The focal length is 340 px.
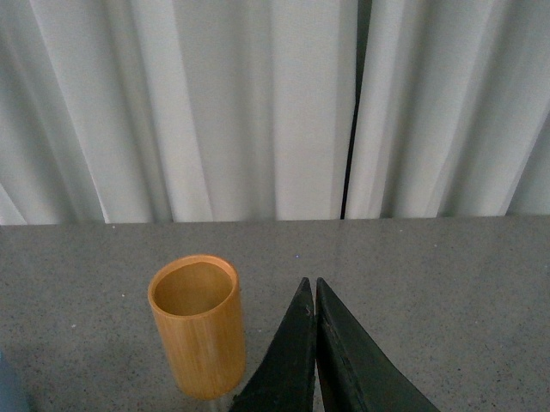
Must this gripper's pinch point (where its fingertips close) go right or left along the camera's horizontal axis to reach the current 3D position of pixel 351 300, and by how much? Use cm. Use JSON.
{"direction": "right", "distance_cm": 9.5}

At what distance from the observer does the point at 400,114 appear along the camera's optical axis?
549 mm

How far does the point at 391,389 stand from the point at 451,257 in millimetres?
540

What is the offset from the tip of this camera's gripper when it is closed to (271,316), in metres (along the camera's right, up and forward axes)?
(-0.012, -0.114, 0.338)

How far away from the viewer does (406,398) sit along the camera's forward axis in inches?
2.32

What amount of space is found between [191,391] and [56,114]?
0.50 metres

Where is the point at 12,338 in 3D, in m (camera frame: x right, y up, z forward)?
(-0.320, -0.157, 0.413)

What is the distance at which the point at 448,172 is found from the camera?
0.59m

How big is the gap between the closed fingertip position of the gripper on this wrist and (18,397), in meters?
0.34

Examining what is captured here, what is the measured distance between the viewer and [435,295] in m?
0.47

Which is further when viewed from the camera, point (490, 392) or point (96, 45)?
point (96, 45)

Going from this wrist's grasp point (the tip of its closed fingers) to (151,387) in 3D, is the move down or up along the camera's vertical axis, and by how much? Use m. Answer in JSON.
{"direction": "down", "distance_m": 0.165}

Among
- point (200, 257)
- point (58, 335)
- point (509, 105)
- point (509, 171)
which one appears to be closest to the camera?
point (200, 257)

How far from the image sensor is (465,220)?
2.038 ft

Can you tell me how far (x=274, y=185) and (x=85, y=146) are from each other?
311 mm

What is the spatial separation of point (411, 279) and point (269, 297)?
0.681 feet

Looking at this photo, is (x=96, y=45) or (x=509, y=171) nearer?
(x=96, y=45)

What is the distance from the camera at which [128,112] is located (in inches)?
21.12

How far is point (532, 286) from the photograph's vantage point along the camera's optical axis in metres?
0.48

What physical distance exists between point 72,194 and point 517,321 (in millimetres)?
752

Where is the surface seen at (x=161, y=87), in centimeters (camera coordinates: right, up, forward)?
(-16.5, 17.8, 49.6)

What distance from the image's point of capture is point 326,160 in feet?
1.84

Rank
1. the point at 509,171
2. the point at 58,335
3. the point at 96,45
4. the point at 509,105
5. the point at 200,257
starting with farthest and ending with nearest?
the point at 509,171 > the point at 509,105 > the point at 96,45 > the point at 58,335 > the point at 200,257

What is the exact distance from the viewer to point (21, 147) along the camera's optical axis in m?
0.54

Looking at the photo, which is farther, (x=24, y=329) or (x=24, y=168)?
(x=24, y=168)

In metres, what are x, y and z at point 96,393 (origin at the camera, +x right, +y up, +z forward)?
(-0.186, -0.191, 0.353)

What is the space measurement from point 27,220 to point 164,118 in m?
0.33
